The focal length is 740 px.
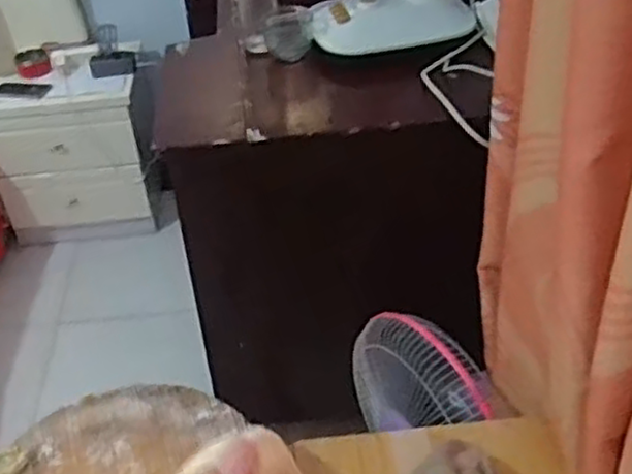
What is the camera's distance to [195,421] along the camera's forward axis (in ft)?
3.047

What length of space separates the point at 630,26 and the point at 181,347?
137.0 cm

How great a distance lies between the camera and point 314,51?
1349 millimetres

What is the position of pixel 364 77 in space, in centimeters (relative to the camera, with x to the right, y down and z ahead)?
(8.1, -27.6, 129.1)

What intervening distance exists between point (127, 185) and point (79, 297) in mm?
390

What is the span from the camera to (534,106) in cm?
87.5

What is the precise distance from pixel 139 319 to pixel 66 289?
0.277 m

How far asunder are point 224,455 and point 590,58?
52.4 cm

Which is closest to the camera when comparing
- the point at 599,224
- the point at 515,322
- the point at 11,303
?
the point at 599,224

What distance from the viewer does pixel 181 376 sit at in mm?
1704

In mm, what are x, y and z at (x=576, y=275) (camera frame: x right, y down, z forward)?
(257, 38, 761)

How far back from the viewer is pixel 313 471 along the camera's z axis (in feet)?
3.039

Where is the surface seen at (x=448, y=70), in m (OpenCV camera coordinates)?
(0.218, -0.277, 1.252)

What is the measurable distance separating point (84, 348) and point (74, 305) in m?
0.150

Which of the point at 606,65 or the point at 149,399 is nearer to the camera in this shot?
the point at 606,65

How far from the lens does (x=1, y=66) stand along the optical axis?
6.861 feet

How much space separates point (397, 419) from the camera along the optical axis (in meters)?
1.248

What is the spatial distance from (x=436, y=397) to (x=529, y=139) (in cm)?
44.2

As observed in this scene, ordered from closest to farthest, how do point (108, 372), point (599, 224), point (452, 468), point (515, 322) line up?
point (599, 224)
point (452, 468)
point (515, 322)
point (108, 372)

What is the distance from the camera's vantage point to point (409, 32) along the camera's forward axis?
1302 millimetres

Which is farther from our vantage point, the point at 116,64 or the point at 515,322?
the point at 116,64

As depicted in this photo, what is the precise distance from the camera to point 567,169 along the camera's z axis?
2.366ft

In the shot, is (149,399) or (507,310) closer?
(149,399)
